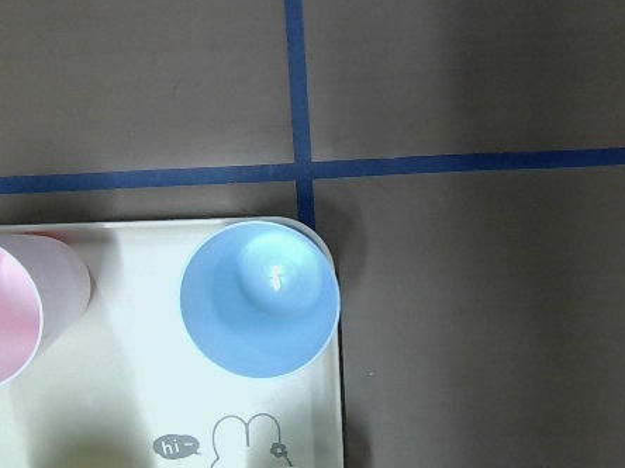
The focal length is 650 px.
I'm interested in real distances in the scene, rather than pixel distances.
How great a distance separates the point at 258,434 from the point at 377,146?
19.2cm

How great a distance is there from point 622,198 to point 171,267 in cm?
27.1

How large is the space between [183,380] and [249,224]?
13.0cm

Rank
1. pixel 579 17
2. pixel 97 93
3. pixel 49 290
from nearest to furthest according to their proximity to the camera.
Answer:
pixel 49 290 → pixel 579 17 → pixel 97 93

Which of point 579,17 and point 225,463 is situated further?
point 225,463

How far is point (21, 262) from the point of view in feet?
1.041

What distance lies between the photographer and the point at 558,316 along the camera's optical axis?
1.261 ft

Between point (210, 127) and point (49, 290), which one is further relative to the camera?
point (210, 127)

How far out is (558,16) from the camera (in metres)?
0.367

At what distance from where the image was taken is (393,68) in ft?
1.237

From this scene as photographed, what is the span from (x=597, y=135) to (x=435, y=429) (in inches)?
7.96

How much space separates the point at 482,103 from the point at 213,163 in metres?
0.160

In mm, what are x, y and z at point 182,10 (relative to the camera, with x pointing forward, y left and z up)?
(382, 73, 126)

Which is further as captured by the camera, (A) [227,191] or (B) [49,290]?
(A) [227,191]

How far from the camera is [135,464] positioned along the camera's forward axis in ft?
1.349

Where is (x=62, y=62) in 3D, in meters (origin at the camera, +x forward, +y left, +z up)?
(0.390, 0.142, 0.098)

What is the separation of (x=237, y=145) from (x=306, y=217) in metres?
0.058

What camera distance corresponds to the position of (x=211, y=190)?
39.2 cm

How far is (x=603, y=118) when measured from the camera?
0.371m

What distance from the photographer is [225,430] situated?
0.406 meters

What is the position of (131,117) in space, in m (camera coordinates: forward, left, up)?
(0.391, 0.104, 0.067)

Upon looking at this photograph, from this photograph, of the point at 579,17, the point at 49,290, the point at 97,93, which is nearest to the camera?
the point at 49,290

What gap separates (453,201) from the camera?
38.2cm
